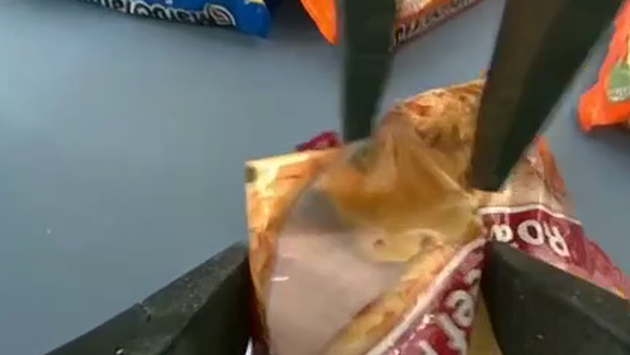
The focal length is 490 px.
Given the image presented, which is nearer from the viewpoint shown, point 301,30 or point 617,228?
point 617,228

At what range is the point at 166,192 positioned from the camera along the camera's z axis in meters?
0.170

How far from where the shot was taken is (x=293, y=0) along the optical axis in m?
0.229

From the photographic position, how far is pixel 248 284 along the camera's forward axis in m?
0.094

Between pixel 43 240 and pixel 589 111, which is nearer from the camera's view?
pixel 43 240

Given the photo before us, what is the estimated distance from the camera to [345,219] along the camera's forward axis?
0.305 feet

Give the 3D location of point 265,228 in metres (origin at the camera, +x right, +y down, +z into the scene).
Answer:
(-0.009, 0.010, 0.092)

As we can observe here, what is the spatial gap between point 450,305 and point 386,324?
1.3 cm

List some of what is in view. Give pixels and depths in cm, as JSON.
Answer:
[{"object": "packet", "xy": [398, 263], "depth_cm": 8.8}]

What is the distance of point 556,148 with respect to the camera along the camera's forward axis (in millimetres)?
191

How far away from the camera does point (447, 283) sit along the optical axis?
0.087 m

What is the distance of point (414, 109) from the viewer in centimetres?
11.0

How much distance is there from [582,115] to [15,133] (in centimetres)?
21.9

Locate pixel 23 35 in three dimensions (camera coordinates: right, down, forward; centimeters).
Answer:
(-12.3, -6.0, 20.8)

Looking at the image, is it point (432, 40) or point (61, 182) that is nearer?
point (61, 182)

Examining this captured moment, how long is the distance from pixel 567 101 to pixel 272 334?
179 mm

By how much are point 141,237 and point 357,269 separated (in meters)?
0.097

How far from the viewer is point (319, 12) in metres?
0.199
